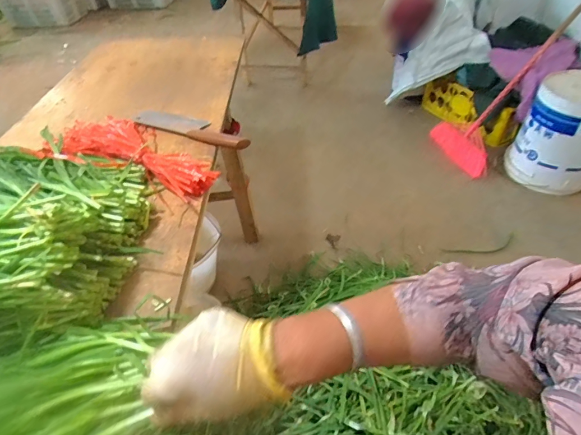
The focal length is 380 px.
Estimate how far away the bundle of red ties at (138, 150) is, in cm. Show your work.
Edge pixels: (67, 129), (214, 183)
True size ≈ 27.9 cm
Apparent size = sqrt((214 - 67)^2 + (183 - 129)^2) = 157 px
Distance from the camera = focal length * true size / apparent size = 380 * 27.9 / 157 = 67.5 cm
